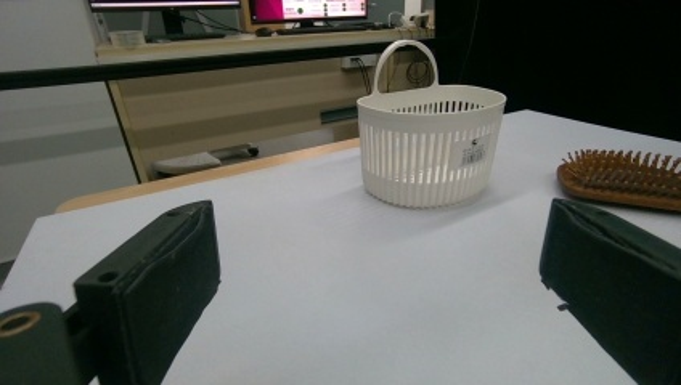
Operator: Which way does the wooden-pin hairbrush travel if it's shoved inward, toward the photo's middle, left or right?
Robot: left
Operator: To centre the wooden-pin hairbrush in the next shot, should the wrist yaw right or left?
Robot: right
